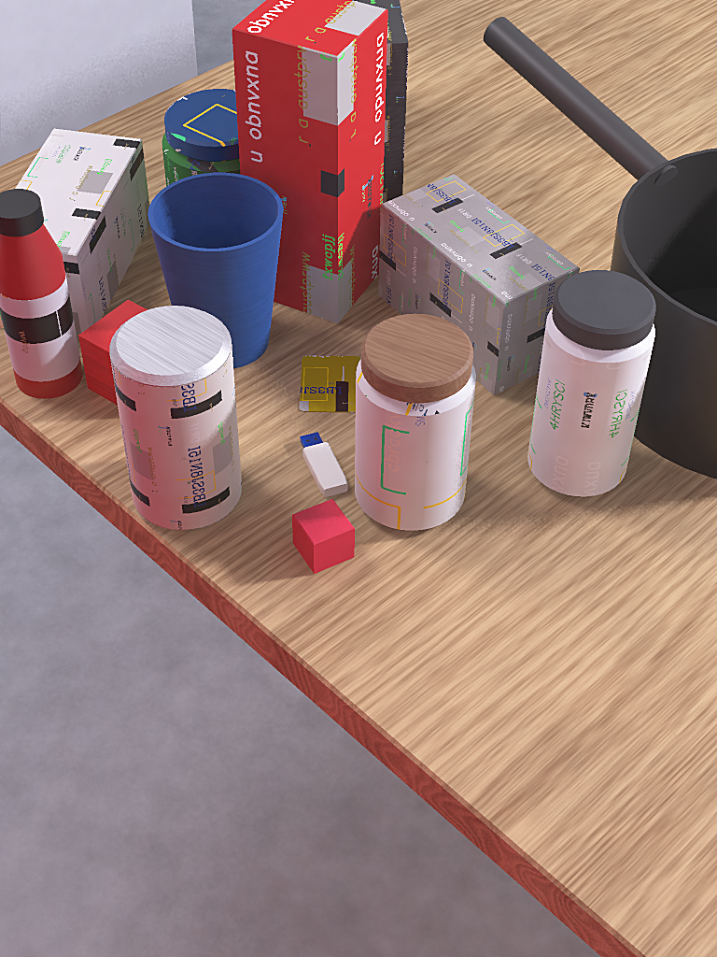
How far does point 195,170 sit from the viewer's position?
93.3 centimetres

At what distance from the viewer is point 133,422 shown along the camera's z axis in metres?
0.76

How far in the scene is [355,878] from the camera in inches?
60.45

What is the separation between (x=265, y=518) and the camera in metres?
0.83

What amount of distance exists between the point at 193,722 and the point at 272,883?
234mm

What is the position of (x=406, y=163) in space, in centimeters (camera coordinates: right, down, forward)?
(3.8, -24.7, 109.0)

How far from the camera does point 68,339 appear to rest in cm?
87.7

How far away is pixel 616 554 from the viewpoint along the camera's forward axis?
81.0 centimetres

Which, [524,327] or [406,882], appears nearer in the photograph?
[524,327]

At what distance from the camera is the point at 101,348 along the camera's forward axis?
86.4 centimetres

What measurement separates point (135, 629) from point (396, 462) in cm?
106.2

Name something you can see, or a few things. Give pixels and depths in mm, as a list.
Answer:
- box (471, 275): 866 mm
- cup (224, 271): 848 mm

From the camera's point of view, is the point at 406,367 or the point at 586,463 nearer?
the point at 406,367

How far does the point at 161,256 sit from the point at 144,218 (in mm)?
160

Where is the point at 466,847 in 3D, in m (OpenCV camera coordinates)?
(0.121, 0.415, 1.563)

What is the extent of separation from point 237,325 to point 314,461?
4.26 inches

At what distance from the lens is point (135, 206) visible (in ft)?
3.24
